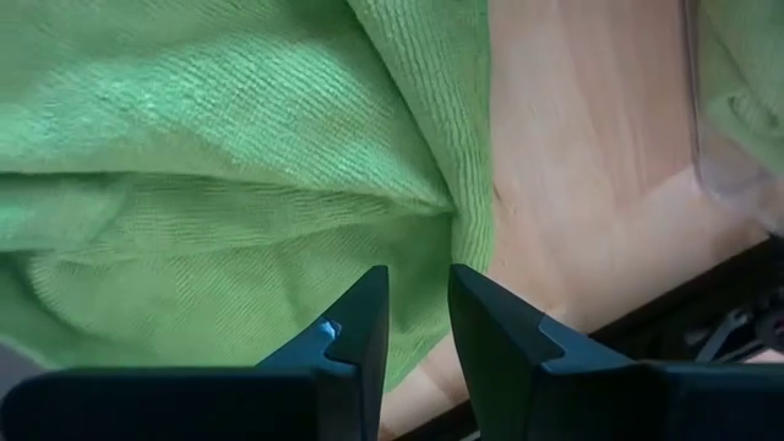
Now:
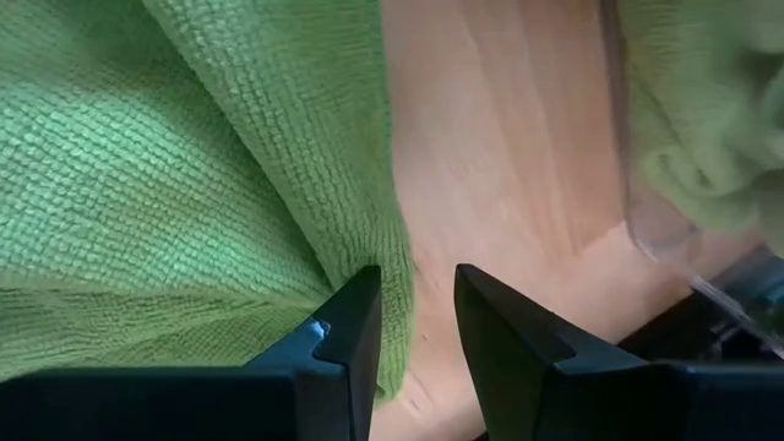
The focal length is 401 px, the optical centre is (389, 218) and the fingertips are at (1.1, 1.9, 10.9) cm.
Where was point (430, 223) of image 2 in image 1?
[512, 158]
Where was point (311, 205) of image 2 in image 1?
[435, 122]
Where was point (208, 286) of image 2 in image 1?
[360, 181]
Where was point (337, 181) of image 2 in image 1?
[455, 105]
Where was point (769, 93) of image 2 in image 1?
out of view
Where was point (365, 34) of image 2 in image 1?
out of view
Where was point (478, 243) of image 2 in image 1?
[552, 178]
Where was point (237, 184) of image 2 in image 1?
[382, 108]
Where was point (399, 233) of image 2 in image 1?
[487, 165]
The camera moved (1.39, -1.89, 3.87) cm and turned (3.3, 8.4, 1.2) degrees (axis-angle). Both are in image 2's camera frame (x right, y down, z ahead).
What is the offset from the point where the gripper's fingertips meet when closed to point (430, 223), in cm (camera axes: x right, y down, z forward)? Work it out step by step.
Same point in image 1: (512, 158)
Lens distortion: small
With the camera's turn undone = (512, 158) rotated by (-3.3, -8.4, -1.2) degrees = (448, 181)
Disparity in y = 181 - 223 = -42 px
Pixels from centre = 181 - 218 = -37 px
Depth = (focal length * move down - pixels from centre * move ahead) / disparity = (401 * (-1.89) - (-37) * 3.87) / (-42) = (-757.89 - (-143.19)) / (-42) = -614.7 / (-42) = 14.6 cm
Right of the camera = (x - centre x) * depth / focal length = (430 - 389) * 14.6 / 401 = 1.5 cm
Down from the camera = (y - centre y) * depth / focal length = (223 - 218) * 14.6 / 401 = 0.2 cm
From the fingertips = (right, down, depth) - fingertips = (1.5, 0.2, 14.6) - (1.1, 1.9, 10.9) = (0.4, -1.7, 3.7) cm
If I closed now, would that point be between the fingertips? no
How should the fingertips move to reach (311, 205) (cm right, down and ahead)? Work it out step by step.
Same point in image 1: (435, 122)
Lens distortion: small
With the camera's turn undone = (435, 122) rotated by (-3.3, -8.4, -1.2) degrees = (374, 146)
Disparity in x = 374 - 311 = 63 px
Pixels from centre = 374 - 389 = -15 px
Depth = (focal length * move right - pixels from centre * move ahead) / disparity = (401 * 1.39 - (-15) * 3.87) / 63 = (557.39 - (-58.05)) / 63 = 615.44 / 63 = 9.8 cm
Right of the camera = (x - centre x) * depth / focal length = (311 - 389) * 9.8 / 401 = -1.9 cm
Down from the camera = (y - centre y) * depth / focal length = (205 - 218) * 9.8 / 401 = -0.3 cm
From the fingertips = (right, down, depth) - fingertips = (-1.9, -0.3, 9.8) - (1.1, 1.9, 10.9) = (-3.0, -2.2, -1.1) cm
If I closed now, would that point be between the fingertips? no
